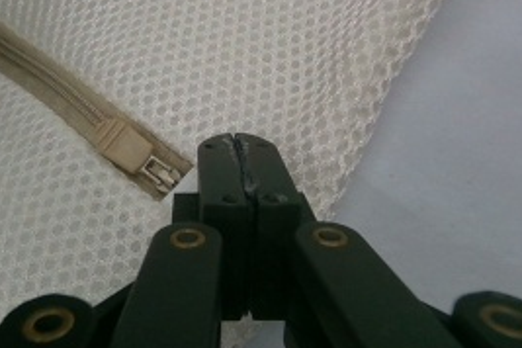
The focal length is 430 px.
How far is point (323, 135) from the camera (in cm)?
10.5
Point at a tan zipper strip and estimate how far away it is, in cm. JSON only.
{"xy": [153, 165], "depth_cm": 11.2}
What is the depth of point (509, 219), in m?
0.100
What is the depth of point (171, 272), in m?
0.061
